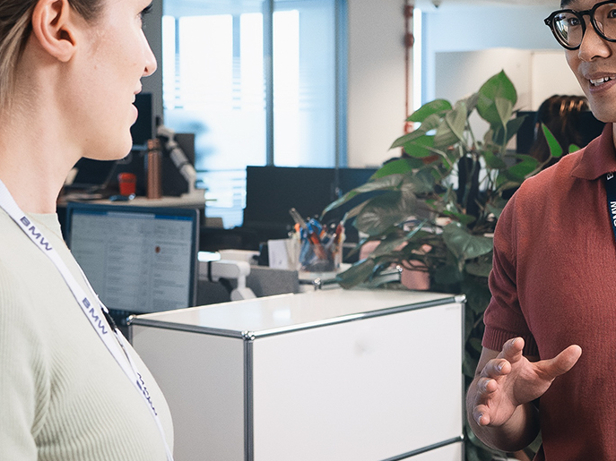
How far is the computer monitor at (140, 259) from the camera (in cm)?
288.3
